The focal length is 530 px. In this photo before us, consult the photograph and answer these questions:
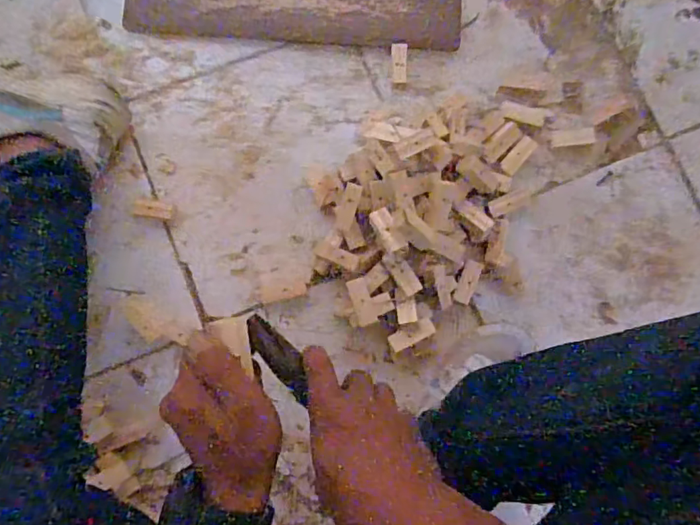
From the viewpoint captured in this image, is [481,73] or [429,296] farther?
[481,73]

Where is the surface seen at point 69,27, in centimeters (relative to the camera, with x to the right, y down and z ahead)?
(-35.6, -29.8, 66.7)

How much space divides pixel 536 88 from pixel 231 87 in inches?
15.01

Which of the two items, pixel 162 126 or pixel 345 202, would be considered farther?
pixel 162 126

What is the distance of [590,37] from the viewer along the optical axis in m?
0.669

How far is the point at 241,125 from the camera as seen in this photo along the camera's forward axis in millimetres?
659

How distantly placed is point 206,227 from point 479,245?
32.3 cm

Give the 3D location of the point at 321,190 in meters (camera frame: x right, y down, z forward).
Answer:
(-0.034, -0.087, 0.634)

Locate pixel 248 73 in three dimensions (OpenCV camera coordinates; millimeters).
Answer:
(-129, -240, 668)

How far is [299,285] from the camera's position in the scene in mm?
612

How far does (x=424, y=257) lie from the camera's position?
0.582 meters

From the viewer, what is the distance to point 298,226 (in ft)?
2.061

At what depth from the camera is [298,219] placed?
2.067 feet

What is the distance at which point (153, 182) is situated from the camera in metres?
0.634

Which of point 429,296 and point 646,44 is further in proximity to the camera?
point 646,44

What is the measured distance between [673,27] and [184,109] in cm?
61.8

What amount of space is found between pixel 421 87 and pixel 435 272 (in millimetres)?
236

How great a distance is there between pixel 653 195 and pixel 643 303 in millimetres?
133

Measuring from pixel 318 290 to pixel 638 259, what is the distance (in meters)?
0.385

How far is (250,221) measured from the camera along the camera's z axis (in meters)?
0.635

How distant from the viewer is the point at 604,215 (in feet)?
2.115
